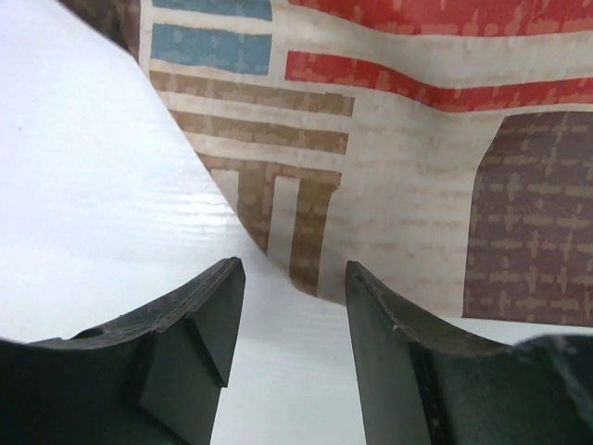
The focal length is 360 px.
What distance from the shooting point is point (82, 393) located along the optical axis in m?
0.05

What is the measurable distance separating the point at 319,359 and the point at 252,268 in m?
0.06

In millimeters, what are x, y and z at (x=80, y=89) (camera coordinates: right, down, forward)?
(-91, -57, 156)

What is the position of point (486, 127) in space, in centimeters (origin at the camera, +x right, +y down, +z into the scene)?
(7.6, -3.8, 14.3)

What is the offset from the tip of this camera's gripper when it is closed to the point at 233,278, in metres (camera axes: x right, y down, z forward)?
(-0.019, 0.005, -0.008)

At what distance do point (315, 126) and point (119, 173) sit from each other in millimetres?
94

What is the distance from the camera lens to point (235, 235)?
0.563 feet

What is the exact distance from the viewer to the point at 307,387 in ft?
0.66

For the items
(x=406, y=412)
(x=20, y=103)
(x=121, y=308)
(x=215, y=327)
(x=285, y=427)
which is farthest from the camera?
(x=285, y=427)

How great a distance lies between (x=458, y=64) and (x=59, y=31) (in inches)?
6.19

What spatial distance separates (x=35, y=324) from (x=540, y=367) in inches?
9.27

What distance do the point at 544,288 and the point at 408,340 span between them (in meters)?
0.12

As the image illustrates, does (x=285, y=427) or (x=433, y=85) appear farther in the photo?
(x=285, y=427)

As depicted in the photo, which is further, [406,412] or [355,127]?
[355,127]

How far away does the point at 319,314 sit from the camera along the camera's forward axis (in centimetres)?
18.3

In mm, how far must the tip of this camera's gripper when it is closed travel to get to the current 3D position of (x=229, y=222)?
37

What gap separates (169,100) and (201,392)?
3.97 inches

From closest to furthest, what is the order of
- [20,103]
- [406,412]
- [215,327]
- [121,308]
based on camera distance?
[406,412], [215,327], [20,103], [121,308]

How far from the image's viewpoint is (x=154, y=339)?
0.07m

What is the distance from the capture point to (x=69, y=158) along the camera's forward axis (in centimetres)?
16.6

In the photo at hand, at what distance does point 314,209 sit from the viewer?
0.15m

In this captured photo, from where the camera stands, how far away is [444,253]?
154 mm

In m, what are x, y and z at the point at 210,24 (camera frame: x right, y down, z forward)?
(-0.029, -0.068, 0.125)

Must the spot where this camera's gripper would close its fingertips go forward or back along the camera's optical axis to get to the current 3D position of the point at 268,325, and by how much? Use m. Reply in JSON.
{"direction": "forward", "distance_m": 0.037}

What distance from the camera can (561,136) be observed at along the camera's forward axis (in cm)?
14.0

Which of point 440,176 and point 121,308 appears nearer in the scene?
point 440,176

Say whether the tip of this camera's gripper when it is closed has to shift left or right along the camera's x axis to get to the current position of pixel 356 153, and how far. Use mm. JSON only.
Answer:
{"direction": "right", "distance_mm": 28}
